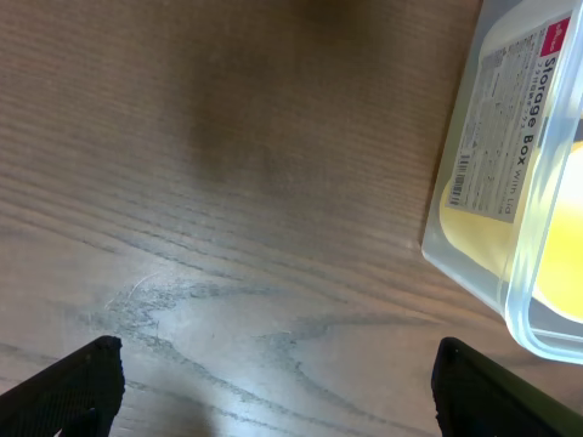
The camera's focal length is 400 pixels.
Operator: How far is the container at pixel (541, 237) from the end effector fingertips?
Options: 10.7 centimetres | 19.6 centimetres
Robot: 10.7 centimetres
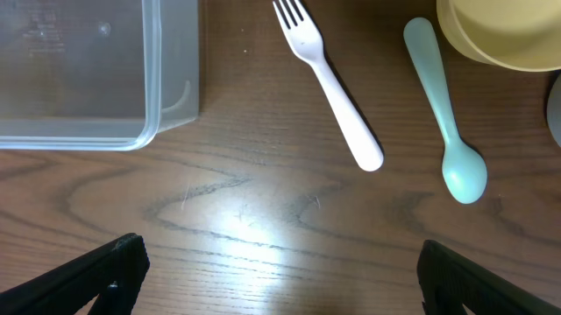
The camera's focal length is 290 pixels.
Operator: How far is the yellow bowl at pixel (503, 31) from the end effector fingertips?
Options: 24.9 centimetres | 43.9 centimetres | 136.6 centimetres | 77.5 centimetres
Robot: 24.9 centimetres
